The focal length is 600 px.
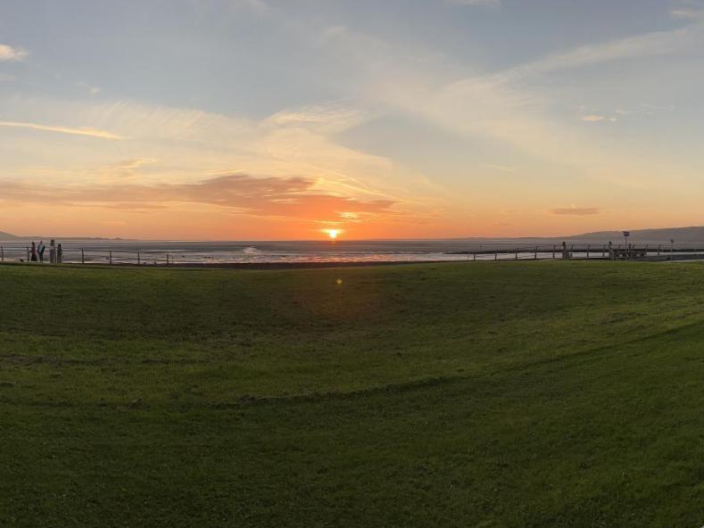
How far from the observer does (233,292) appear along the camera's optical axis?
73.0ft

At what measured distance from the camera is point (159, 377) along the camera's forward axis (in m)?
12.5

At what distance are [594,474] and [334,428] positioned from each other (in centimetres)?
398

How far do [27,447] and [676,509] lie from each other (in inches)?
331

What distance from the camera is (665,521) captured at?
6.10 m

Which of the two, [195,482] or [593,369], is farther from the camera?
[593,369]

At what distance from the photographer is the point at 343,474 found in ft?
26.3

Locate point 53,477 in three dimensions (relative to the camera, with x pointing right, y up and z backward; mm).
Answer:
(-3888, -2784, -7745)

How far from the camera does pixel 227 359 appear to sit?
46.6 ft

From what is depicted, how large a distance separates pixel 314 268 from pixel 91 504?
2748 cm

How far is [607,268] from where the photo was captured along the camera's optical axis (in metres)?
26.4

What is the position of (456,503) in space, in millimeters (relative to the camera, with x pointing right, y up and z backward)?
(1242, -2862, -7185)

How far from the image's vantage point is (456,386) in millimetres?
11725

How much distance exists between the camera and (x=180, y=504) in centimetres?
724

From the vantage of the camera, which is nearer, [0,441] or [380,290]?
[0,441]

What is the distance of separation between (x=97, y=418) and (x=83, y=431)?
0.54 metres

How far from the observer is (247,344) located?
52.6ft

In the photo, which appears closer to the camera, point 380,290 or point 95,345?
point 95,345

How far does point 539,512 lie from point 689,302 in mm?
14607

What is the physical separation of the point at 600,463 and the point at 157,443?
20.5 feet

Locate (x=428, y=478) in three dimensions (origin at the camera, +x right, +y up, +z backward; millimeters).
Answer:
(1001, -2814, -7880)

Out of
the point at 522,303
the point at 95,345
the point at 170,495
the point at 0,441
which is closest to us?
the point at 170,495

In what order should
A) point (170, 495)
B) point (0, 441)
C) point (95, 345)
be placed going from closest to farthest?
point (170, 495)
point (0, 441)
point (95, 345)
